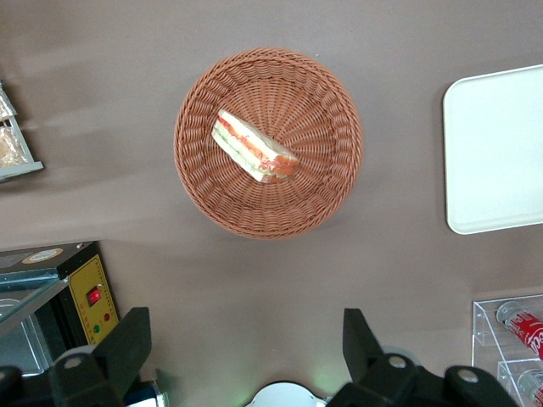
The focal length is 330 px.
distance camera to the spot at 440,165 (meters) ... 0.561
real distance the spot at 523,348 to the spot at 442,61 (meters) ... 0.577
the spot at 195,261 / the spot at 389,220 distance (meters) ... 0.366
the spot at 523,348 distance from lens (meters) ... 0.651
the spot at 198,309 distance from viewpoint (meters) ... 0.653
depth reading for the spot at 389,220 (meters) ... 0.591
